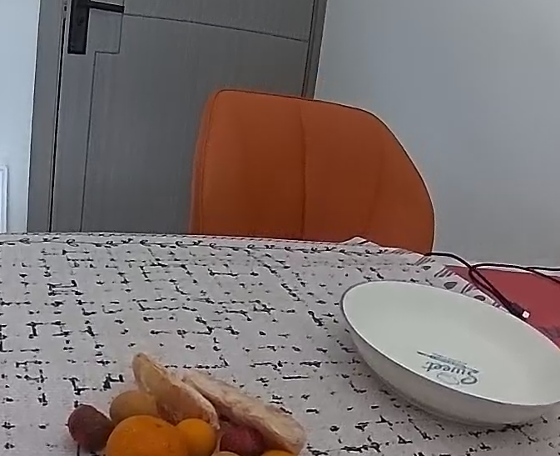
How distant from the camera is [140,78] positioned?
5.856ft

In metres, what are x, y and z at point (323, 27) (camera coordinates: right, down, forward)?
(0.167, -0.660, 1.986)

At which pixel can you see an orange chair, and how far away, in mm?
(308,164), 1067 mm

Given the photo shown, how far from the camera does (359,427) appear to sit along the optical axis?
1.262 ft

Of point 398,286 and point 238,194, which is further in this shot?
point 238,194

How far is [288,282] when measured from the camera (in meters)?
0.60

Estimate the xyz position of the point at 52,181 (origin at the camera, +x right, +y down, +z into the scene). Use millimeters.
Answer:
(-666, -150, 1750)

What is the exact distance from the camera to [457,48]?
1430mm

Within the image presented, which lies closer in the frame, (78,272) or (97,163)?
(78,272)

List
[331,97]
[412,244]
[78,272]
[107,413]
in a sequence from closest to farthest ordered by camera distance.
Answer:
[107,413] < [78,272] < [412,244] < [331,97]

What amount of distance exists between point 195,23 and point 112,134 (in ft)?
1.40

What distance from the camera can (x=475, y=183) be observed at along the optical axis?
1386 millimetres

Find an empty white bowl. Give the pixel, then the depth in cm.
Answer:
(458, 352), 52.1 cm

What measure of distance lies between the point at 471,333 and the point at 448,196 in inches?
38.10

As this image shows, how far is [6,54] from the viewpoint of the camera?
5.236 feet

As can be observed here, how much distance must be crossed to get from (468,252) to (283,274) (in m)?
0.90

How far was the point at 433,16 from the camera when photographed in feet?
4.92

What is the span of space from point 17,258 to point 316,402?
0.31 m

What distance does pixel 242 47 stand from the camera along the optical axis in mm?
1897
